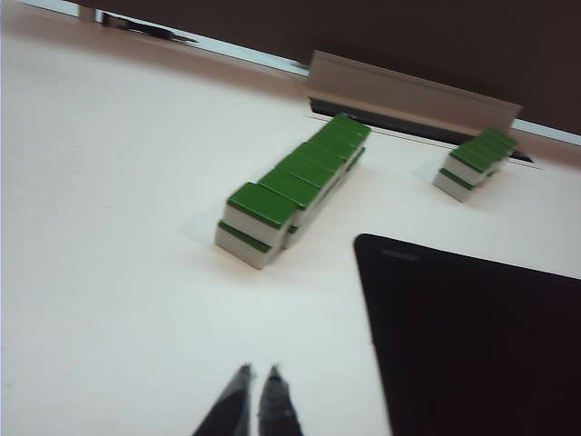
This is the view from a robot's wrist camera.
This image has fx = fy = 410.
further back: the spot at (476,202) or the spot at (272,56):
The spot at (272,56).
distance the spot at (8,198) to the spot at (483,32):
64.9 cm.
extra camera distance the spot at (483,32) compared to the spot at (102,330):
39.9 cm.
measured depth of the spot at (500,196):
52.5 cm.
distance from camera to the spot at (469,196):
49.9 cm.
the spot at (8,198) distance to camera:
28.4 cm.
